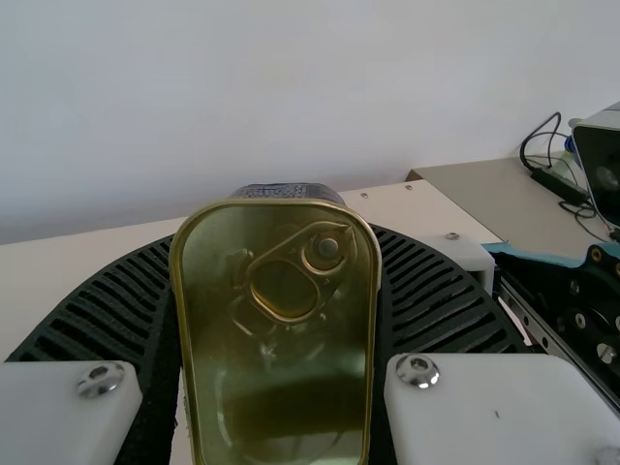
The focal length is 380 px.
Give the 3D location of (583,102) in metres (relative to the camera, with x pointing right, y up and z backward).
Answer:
(0.895, 0.408, -1.225)

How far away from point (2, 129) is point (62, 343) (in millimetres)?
394

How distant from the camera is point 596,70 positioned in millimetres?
1122

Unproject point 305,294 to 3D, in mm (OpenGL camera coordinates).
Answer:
(-1, -19, -104)

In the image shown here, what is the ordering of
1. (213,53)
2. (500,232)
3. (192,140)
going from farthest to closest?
(500,232)
(192,140)
(213,53)

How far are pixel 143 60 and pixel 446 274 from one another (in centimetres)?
41.4

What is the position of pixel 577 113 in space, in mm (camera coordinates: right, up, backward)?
(897, 378, -1253)

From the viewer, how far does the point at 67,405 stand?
61 mm

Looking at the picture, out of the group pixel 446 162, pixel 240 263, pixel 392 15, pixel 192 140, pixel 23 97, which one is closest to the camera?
pixel 240 263

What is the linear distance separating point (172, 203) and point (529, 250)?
0.681 m

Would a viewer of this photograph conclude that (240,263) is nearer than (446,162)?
Yes

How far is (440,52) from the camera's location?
0.672 metres

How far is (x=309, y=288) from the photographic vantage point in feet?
0.339

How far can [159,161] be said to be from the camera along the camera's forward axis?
0.482m

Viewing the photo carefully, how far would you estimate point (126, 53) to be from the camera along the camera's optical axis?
0.386 m

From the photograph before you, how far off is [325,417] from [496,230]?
769mm

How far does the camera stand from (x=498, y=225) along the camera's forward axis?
80.2cm

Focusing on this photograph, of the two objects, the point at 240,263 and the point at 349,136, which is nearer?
the point at 240,263

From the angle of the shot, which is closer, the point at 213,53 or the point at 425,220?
the point at 213,53

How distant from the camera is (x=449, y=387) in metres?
0.063

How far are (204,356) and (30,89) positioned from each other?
0.386 m

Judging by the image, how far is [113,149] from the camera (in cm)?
43.8

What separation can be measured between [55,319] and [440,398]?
3.22 inches
